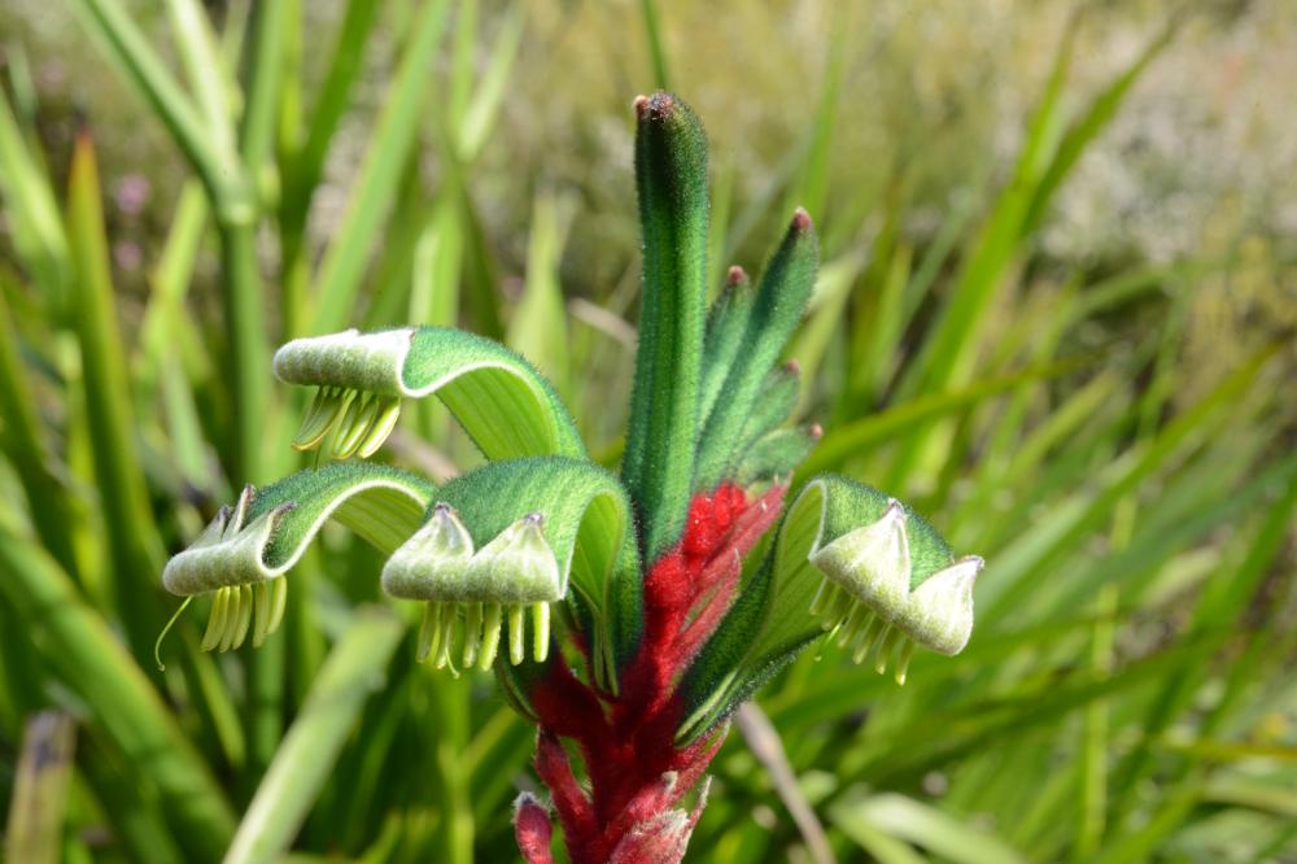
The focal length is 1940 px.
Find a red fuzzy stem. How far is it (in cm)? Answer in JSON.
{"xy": [647, 698], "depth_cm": 27.0}
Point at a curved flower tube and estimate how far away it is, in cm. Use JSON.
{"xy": [420, 374], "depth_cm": 25.0}
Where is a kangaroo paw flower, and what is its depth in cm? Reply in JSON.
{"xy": [284, 539], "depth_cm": 24.6}
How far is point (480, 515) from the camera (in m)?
0.235
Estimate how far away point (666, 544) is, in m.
0.273
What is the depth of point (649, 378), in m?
0.273
